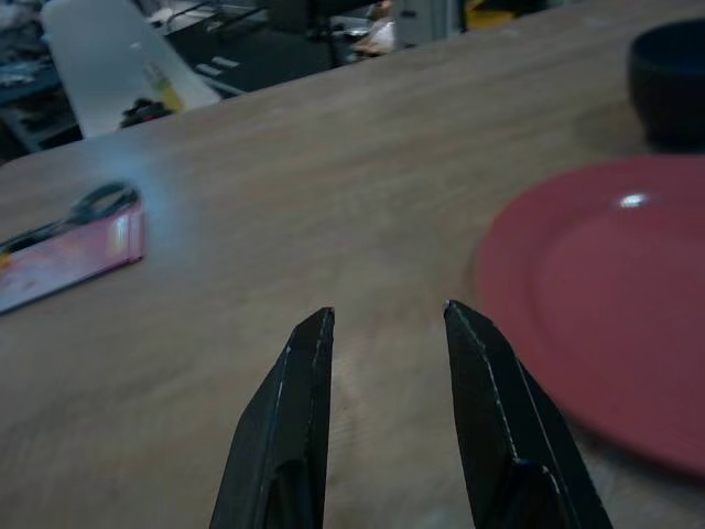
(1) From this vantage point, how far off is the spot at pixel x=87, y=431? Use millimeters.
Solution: The camera is 221 mm from the spot at pixel x=87, y=431.
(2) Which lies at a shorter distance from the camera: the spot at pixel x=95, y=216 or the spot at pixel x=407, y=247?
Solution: Closer: the spot at pixel x=407, y=247
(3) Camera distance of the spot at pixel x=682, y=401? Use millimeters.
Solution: The camera is 173 mm from the spot at pixel x=682, y=401.
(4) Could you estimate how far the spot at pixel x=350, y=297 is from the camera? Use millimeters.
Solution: 256 mm, roughly.
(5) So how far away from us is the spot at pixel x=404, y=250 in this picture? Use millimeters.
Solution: I'd say 276 mm.
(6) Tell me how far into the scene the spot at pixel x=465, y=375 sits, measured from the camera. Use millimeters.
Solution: It's 89 mm away.
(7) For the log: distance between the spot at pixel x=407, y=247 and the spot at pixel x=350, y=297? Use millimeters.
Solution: About 51 mm, straight-line.
